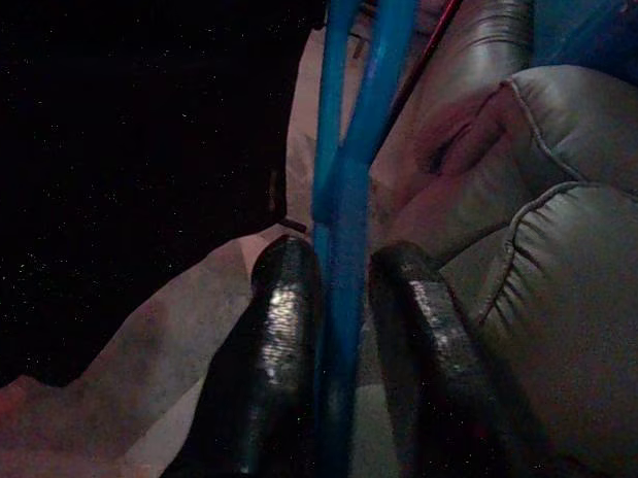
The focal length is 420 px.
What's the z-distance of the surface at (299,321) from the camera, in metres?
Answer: 0.067
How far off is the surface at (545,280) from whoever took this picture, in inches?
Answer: 12.8
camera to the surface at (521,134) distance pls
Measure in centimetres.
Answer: 45.5
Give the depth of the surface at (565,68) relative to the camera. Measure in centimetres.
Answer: 46.4
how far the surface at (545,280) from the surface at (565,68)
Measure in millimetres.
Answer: 282
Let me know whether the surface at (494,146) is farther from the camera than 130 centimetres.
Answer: No.
